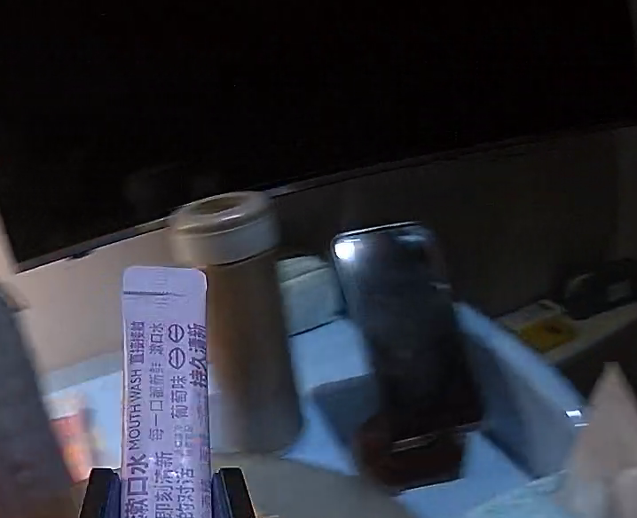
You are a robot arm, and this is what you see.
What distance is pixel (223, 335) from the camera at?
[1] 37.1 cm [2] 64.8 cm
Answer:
[1] 37.1 cm
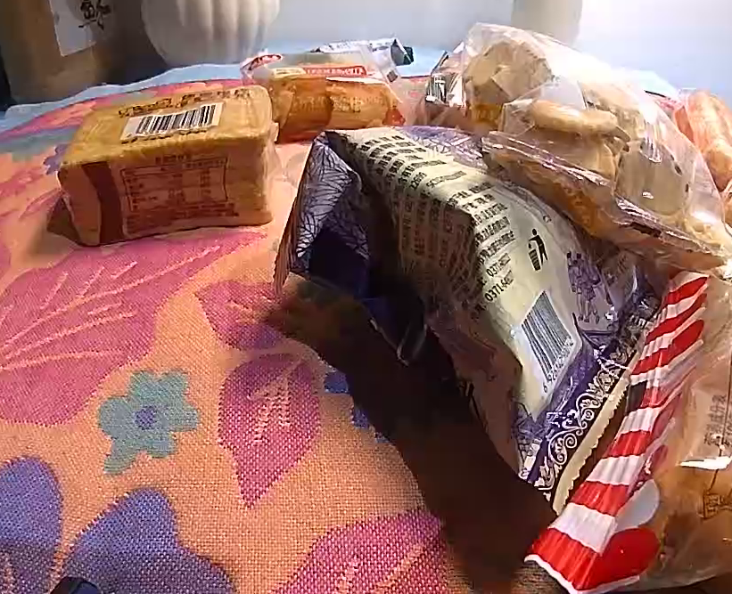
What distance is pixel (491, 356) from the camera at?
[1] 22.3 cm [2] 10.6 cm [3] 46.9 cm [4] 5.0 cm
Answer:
[2] 10.6 cm
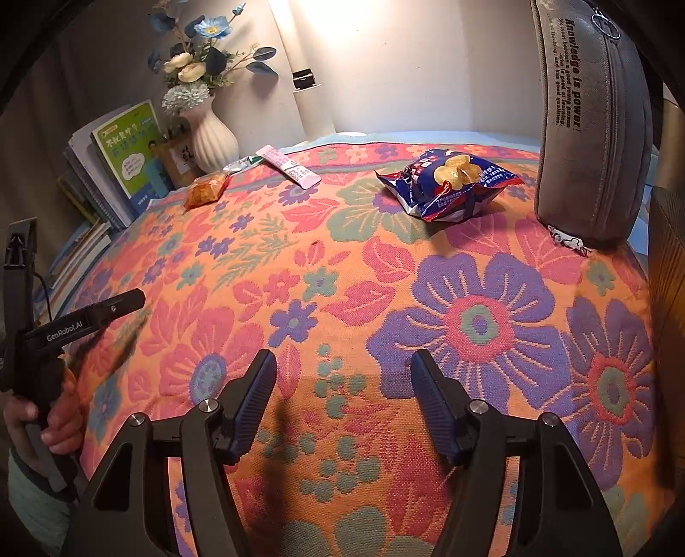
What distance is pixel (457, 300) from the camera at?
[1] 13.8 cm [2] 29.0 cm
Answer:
[1] 13.8 cm
